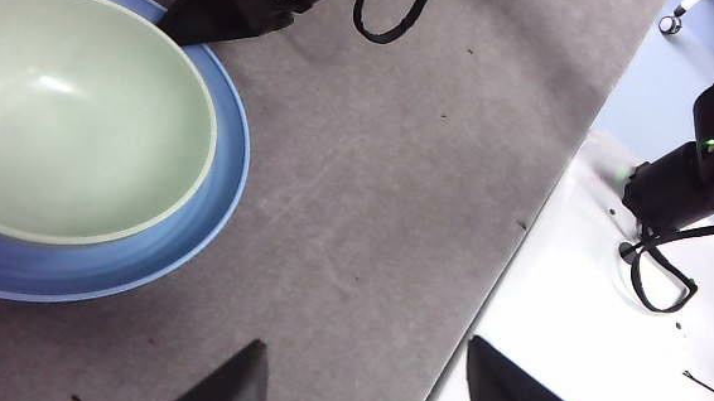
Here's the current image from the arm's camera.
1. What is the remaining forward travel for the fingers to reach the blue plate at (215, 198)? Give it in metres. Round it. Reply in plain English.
In the gripper's forward direction, the gap from the tips to the blue plate at (215, 198) measures 0.19 metres.
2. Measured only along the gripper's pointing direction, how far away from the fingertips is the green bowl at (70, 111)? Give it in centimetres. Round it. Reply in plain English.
Measured along the approach axis, the fingertips are short of the green bowl at (70, 111) by 20 centimetres.
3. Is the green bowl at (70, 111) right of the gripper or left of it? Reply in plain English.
The green bowl at (70, 111) is positioned to the gripper's left.
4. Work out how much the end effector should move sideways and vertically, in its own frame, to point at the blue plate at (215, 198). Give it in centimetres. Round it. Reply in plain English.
In gripper coordinates, pointing the fingers straight at the blue plate at (215, 198) calls for a shift of 8 centimetres to the left and 3 centimetres down.
